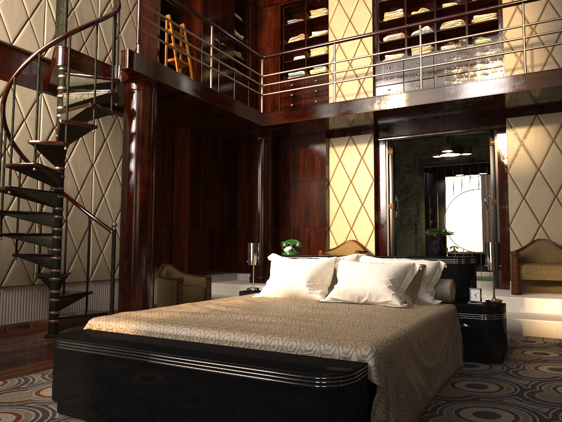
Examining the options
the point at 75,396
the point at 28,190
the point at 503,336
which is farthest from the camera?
the point at 28,190

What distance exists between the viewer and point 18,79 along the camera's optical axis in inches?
174

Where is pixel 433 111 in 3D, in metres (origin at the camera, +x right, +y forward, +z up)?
(1.66, 5.30, 1.08)

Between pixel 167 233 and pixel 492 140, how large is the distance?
3.94m

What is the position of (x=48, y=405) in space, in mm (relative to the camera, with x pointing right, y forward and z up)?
(-1043, 2183, -873)

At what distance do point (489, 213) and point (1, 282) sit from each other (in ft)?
20.4

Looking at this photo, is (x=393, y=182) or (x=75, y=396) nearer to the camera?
(x=75, y=396)

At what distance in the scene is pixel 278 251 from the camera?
6.47 metres

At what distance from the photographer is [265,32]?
22.9 feet

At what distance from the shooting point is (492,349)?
9.82 ft

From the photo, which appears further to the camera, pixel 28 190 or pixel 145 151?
pixel 145 151

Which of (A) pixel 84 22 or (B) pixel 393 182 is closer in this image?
(A) pixel 84 22

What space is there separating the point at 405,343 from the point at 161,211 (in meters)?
4.35

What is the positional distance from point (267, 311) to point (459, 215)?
560 centimetres

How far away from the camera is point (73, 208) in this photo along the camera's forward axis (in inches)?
187

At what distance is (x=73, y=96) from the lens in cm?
402

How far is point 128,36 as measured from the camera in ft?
17.9

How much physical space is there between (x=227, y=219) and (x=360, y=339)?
194 inches

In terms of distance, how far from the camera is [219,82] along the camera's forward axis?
622cm

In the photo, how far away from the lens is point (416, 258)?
3.49 meters

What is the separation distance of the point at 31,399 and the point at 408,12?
5868mm

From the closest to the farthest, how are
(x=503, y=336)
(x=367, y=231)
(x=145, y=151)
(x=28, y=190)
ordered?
1. (x=503, y=336)
2. (x=28, y=190)
3. (x=145, y=151)
4. (x=367, y=231)

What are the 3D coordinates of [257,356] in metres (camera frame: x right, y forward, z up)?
(-0.09, 1.75, -0.52)
